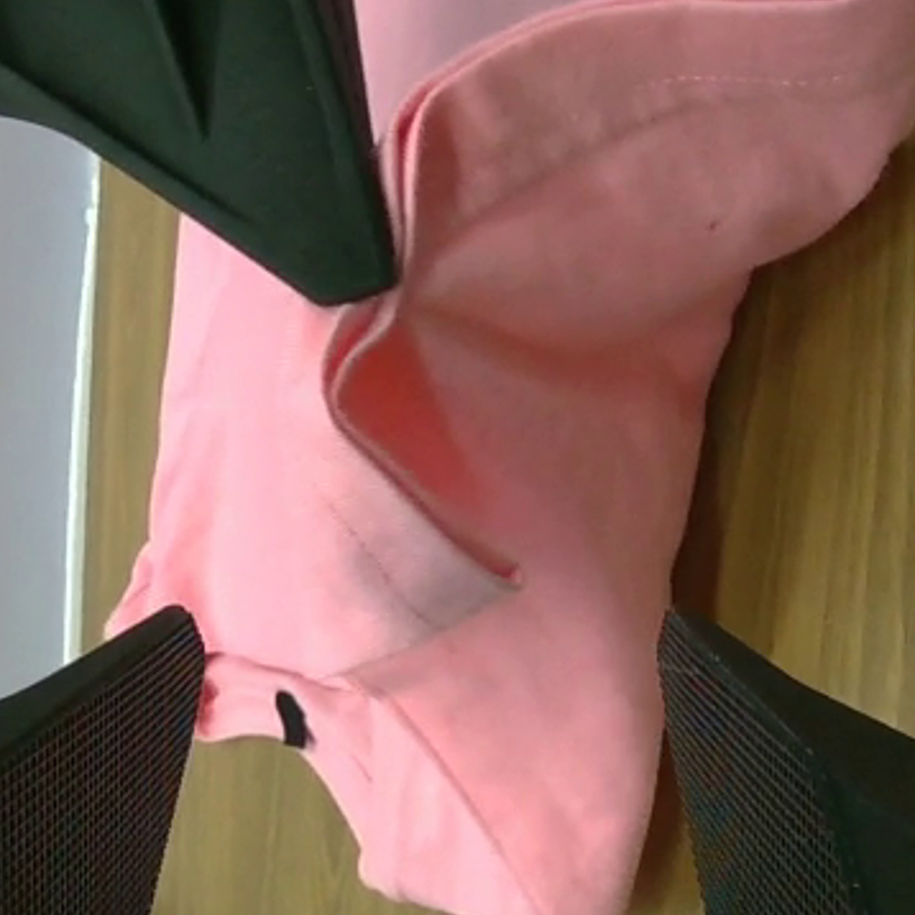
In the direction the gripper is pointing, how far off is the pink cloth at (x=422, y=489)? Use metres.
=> 0.021 m
